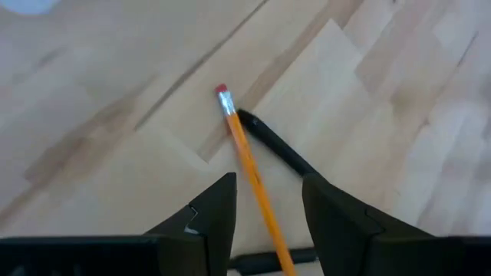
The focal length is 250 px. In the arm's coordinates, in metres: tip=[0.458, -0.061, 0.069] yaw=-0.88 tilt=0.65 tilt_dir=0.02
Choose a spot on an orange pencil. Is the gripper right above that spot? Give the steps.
Orange pencil: at (245, 142)
Spot straight below the gripper: (226, 182)
Error right in the picture ≈ 0.009 m
Error up in the picture ≈ 0.025 m
Picture right, in the arm's axes = (cos(yaw), sin(yaw)) = (cos(-0.88), sin(-0.88)) = (0.637, -0.771)
Picture up, in the arm's axes = (-sin(yaw), cos(yaw)) = (0.771, 0.637)
Move = error right × picture right + error up × picture up = 0.009 × (0.637, -0.771) + 0.025 × (0.771, 0.637) = (0.025, 0.009) m
Goal = tip + move = (0.458, -0.061) + (0.025, 0.009) = (0.483, -0.052) m
Length of the move = √(0.025² + 0.009²) = 0.027 m
Lined up (within 0.02 m)? 0.027 ≥ 0.02, so no
